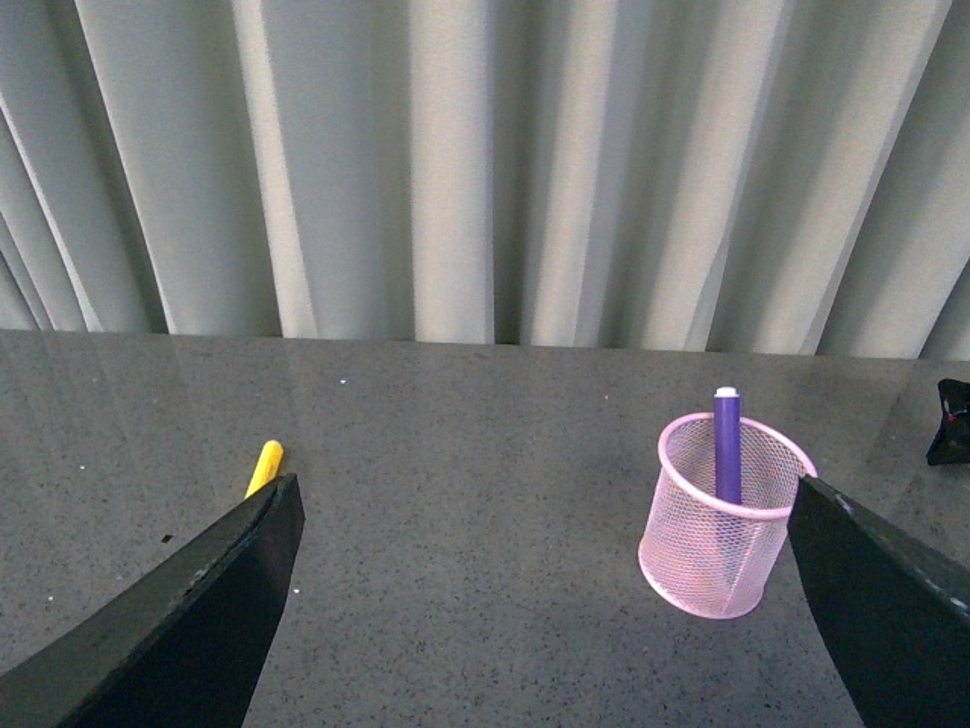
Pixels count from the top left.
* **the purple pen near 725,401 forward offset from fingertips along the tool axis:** 0.234 m.
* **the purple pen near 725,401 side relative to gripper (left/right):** Right.
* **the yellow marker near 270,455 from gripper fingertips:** 0.407 m.
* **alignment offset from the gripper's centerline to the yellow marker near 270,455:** 0.174 m to the left; 0.219 m down.
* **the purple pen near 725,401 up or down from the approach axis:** Down.
